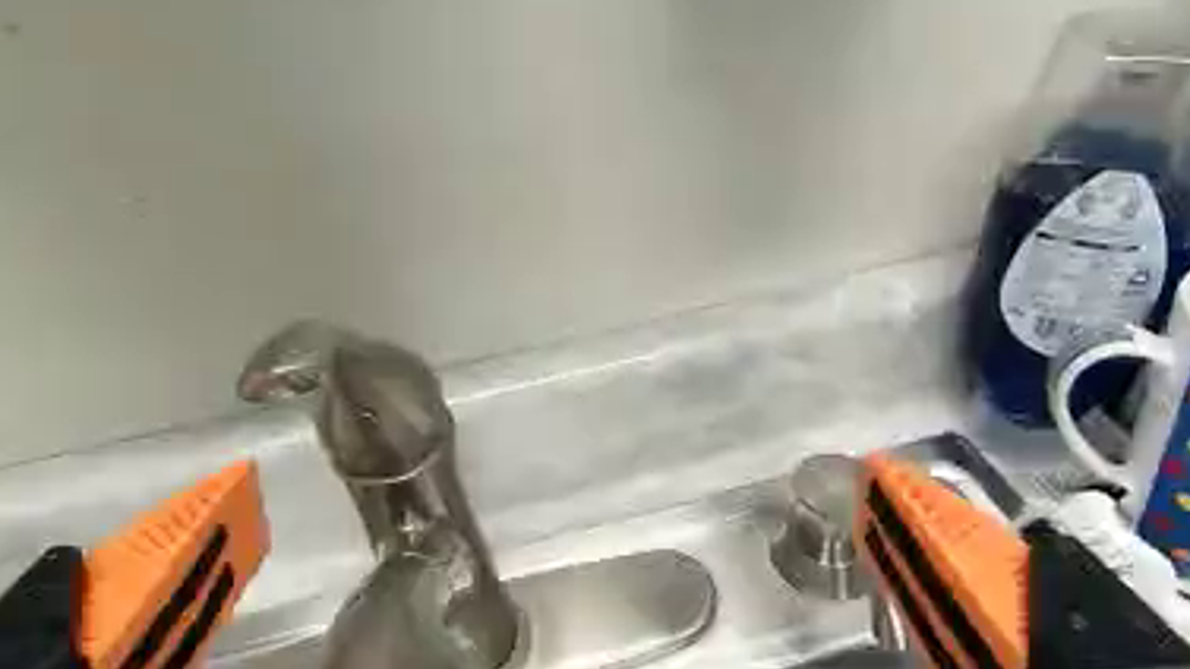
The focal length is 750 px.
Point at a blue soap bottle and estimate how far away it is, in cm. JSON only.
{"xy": [1125, 153], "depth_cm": 31.8}
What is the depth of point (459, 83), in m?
0.313
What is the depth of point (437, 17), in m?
0.296
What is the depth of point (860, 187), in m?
0.393
